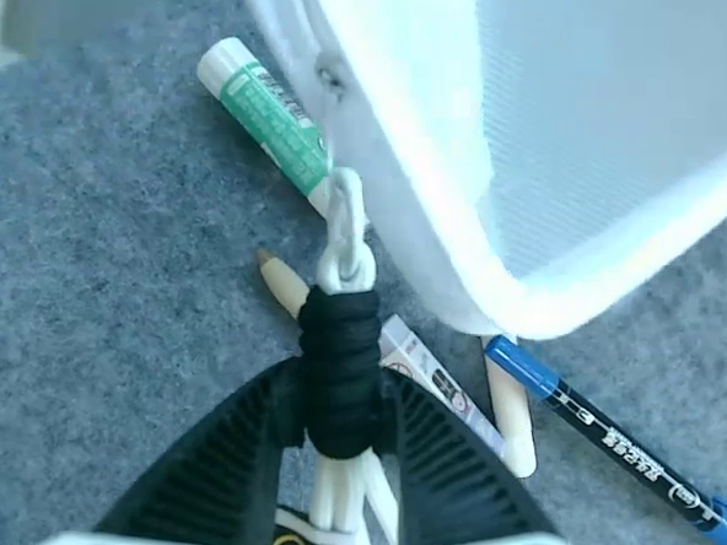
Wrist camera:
The depth of the spot at pixel column 547, row 392 is 18.3 centimetres.
The spot at pixel column 49, row 9 sits 20.3 centimetres from the camera.
Seen from the camera, the spot at pixel column 133, row 247 lies at a depth of 19.7 centimetres.
The Euclidean distance from the spot at pixel column 133, row 247 to the spot at pixel column 552, row 406 measures 15.5 centimetres.
Along the camera's viewing axis, the spot at pixel column 154, row 374 is 19.3 centimetres out.
